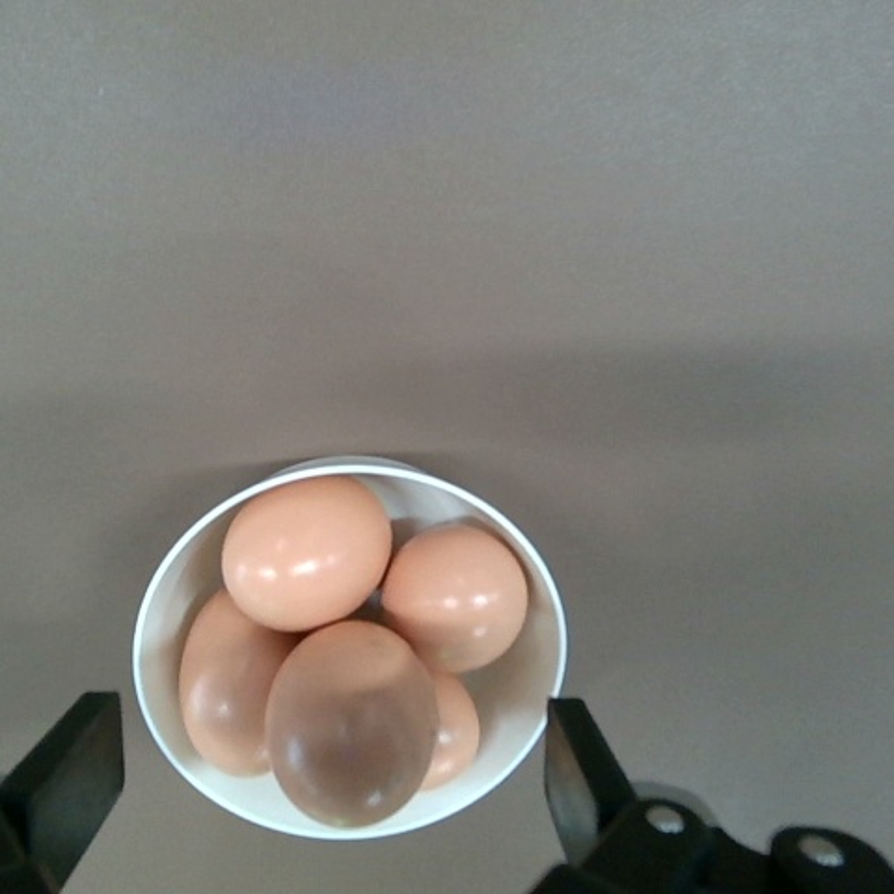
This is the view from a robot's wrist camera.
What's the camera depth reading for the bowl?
21.2 cm
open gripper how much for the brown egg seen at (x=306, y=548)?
4.6 cm
